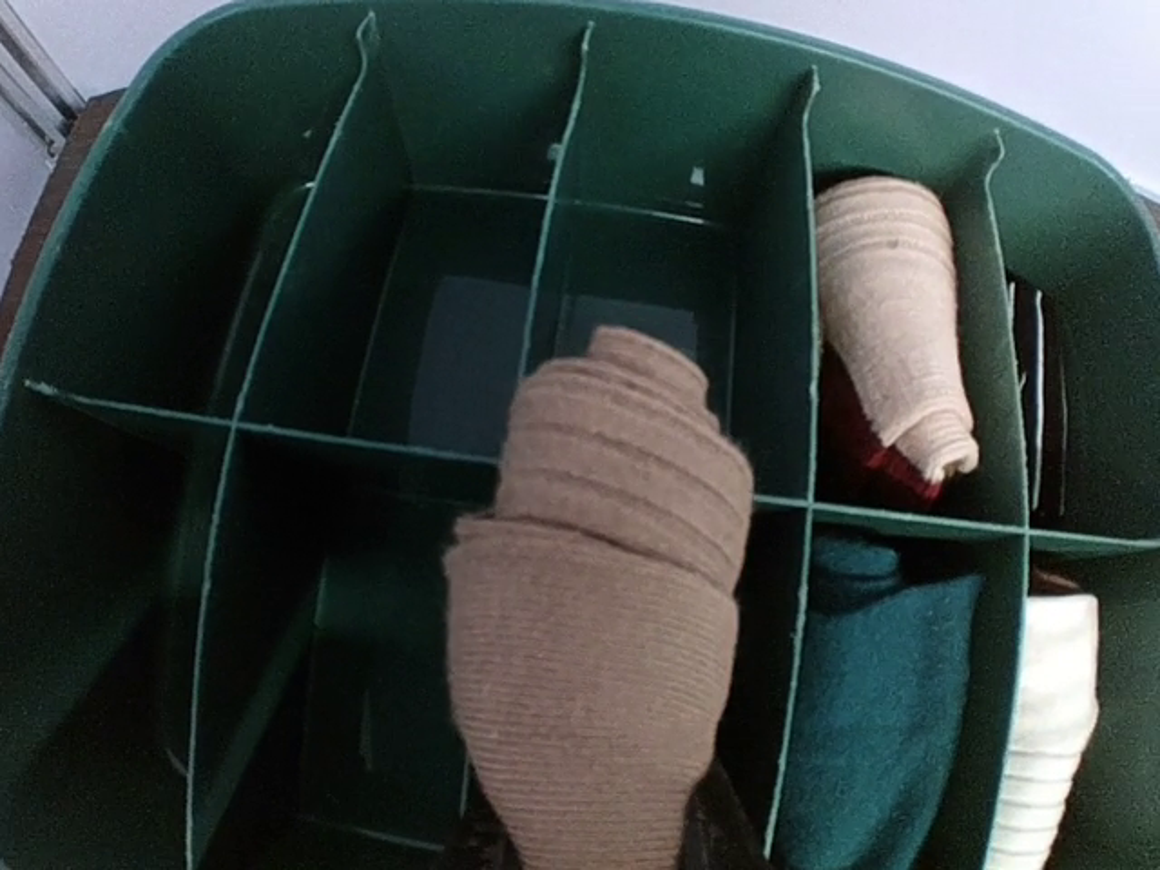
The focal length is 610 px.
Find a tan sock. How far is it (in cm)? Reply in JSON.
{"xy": [593, 617], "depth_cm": 7.3}
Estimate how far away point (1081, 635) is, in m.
0.120
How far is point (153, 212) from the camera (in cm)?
13.6
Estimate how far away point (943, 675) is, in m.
0.122
